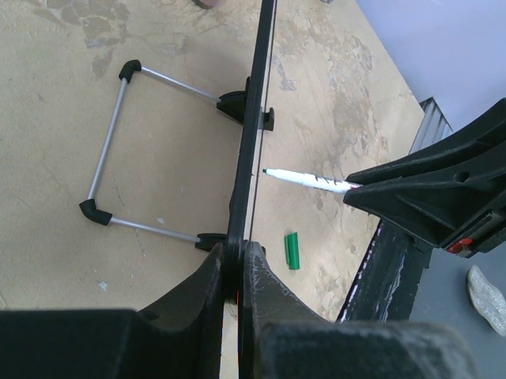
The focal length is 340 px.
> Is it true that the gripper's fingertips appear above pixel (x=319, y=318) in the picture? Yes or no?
Yes.
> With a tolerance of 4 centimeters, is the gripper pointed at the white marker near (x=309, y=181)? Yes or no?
No.
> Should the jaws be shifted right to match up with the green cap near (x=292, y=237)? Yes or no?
Yes.
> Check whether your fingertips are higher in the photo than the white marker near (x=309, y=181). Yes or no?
No.
